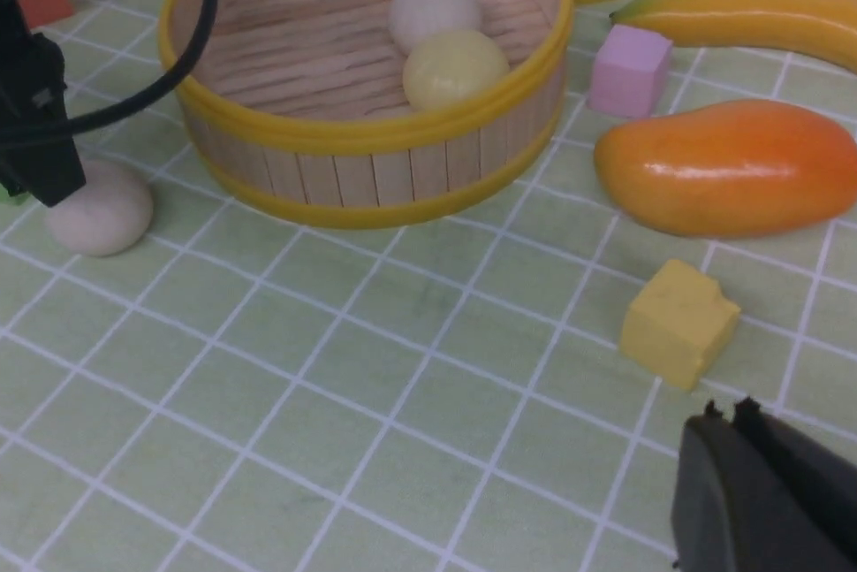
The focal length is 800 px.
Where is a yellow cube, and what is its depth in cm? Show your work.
Position in the image: (678, 323)
Endpoints: (648, 368), (710, 276)
Size in the image = sqrt((710 - 648)^2 + (368 - 276)^2) = 111 px
Real size ≈ 4.8 cm
Depth = focal length * real size / size in the image = 800 * 4.8 / 111 = 34.6 cm
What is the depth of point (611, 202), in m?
0.42
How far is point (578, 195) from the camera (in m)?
0.42
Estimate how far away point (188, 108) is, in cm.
41.1
